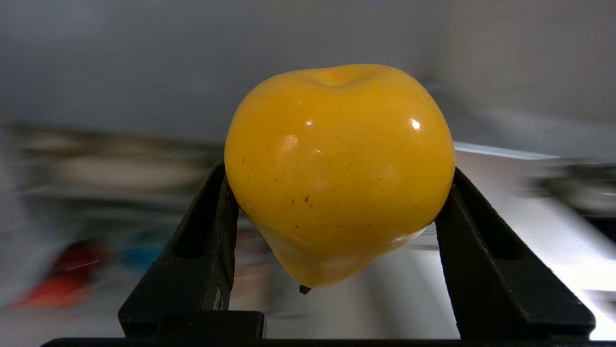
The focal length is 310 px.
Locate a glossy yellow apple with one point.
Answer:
(340, 173)

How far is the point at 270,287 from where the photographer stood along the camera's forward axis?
45.6cm

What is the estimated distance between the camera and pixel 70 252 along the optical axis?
481mm
